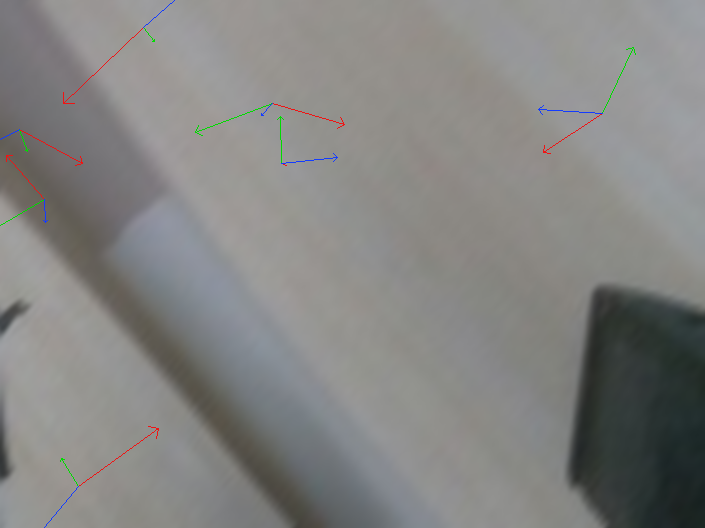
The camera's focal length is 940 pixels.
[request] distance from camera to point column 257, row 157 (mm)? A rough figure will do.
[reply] 176
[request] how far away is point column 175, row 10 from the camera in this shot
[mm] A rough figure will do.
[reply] 186
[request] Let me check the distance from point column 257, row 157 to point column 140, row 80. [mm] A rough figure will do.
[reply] 27
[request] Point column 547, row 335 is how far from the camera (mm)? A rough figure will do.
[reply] 174
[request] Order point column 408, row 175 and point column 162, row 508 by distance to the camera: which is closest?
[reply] point column 162, row 508
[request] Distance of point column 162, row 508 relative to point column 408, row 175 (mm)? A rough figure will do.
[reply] 78
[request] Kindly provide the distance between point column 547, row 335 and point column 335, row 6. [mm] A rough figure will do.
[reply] 79
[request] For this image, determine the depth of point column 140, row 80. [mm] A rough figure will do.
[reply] 177
